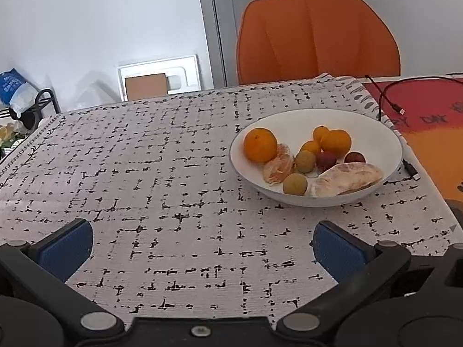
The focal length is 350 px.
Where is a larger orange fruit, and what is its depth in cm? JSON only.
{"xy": [259, 146], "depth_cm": 40.4}
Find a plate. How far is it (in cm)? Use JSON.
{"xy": [374, 140], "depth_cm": 39.8}
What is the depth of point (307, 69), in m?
0.929
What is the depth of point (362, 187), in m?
0.336
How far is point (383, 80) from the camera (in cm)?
65.0
